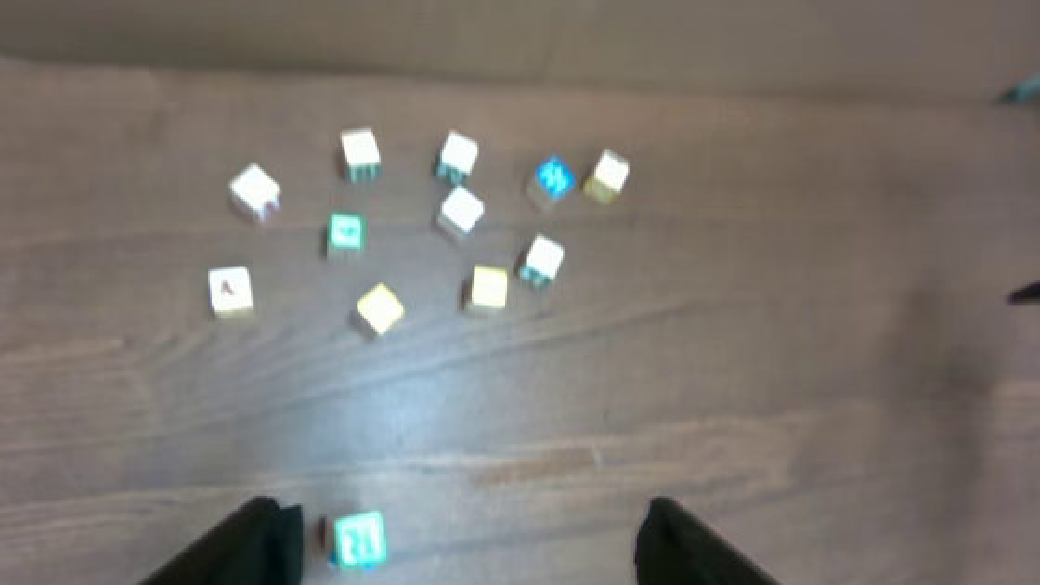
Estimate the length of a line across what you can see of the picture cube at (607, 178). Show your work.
Actual size ≈ 4.7 cm
Edge pixels: (596, 197), (621, 156)
Size in pixels = √((621 - 596)² + (197 - 156)²) = 48 px
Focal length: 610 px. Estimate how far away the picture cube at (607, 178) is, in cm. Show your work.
Distance from the camera = focal length × actual size / size in pixels = 610 × 4.7 / 48 = 59.7 cm
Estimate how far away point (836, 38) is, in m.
0.634
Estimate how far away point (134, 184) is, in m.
0.518
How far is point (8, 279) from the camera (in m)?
0.473
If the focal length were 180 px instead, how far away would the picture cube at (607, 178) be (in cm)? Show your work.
Distance from the camera = focal length × actual size / size in pixels = 180 × 4.7 / 48 = 17.6 cm
